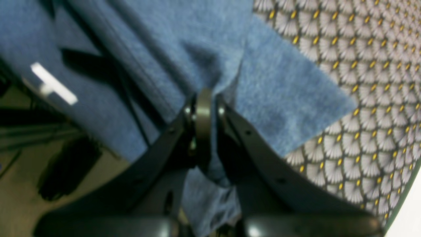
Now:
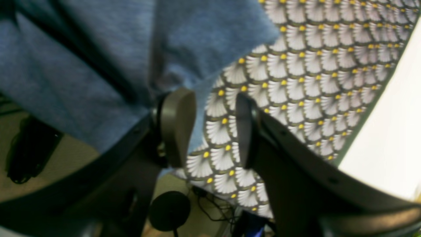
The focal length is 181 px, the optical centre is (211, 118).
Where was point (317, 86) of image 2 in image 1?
[374, 143]
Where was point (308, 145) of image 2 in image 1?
[364, 203]
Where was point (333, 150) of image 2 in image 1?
[389, 210]
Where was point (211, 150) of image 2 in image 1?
hidden
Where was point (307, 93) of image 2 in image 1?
[363, 149]
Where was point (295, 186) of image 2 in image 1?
on the gripper
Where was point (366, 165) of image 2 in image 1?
out of view
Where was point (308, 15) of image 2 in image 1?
[360, 77]
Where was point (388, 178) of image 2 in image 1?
out of view
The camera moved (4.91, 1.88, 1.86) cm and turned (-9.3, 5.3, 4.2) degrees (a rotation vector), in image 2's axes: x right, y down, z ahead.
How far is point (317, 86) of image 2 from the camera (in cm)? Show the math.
Match in image 1: (374, 143)
Lens distortion: small
Without the rotation = (374, 143) rotated by (9.3, -5.3, -4.2) degrees = (346, 102)
Shift in x = 346 - 317 = 29 px
Pixels from centre = 346 - 211 = 135 px
Depth = (focal length * move right - pixels from centre * move ahead) / shift = (181 * 4.91 - 135 * 1.86) / 29 = (888.71 - 251.1) / 29 = 637.61 / 29 = 22.0 cm
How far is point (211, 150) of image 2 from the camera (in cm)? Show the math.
Match in image 1: hidden, so can't triangulate
Estimated depth: about 18.8 cm
